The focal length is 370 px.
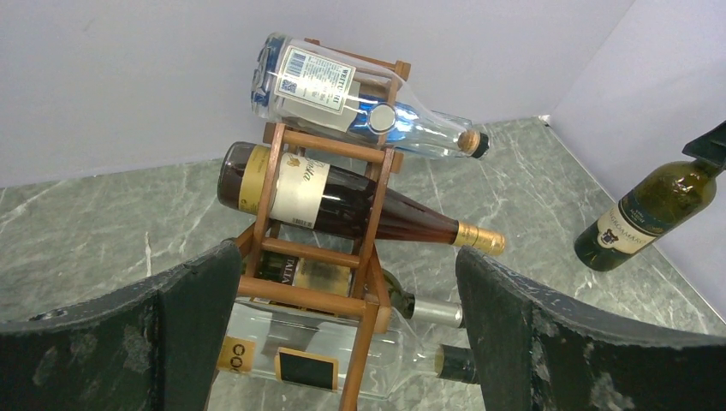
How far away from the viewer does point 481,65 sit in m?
0.673

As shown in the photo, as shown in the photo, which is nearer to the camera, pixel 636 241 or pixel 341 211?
pixel 341 211

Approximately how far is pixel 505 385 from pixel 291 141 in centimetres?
28.7

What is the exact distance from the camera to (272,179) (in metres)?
0.344

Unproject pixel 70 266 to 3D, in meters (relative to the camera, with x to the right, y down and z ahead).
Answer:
(-0.362, 0.073, 0.454)

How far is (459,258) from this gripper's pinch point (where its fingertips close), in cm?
4.5

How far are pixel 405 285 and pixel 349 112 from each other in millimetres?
274

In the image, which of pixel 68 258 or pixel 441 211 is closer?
pixel 68 258

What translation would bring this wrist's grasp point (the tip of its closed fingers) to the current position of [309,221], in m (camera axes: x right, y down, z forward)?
(-0.048, -0.004, 0.233)

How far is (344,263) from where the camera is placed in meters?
0.351

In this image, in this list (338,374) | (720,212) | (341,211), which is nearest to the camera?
(338,374)

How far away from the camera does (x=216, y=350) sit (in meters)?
0.123

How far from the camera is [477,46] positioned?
0.634 metres

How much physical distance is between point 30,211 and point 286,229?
1.102 feet

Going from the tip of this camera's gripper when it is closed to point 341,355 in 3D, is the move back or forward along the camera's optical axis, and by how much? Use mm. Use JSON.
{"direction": "forward", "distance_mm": 141}

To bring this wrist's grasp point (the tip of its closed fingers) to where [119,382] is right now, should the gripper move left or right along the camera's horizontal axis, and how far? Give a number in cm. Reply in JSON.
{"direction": "left", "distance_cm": 4.1}

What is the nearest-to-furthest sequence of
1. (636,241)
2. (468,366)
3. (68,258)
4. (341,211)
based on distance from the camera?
(468,366) < (341,211) < (68,258) < (636,241)

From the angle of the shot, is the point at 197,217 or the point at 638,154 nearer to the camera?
the point at 197,217

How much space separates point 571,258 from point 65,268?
0.742m

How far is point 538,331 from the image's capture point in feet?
0.273

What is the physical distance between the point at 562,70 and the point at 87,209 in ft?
2.906

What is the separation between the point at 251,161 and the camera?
366mm

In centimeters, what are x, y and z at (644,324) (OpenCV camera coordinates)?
(5.8, 2.4, 7.4)

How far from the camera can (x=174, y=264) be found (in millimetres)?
482

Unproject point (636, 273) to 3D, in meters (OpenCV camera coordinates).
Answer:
(0.473, 0.113, 0.630)

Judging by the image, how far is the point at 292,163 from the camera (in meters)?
0.376

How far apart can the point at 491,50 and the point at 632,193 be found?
1.081 feet
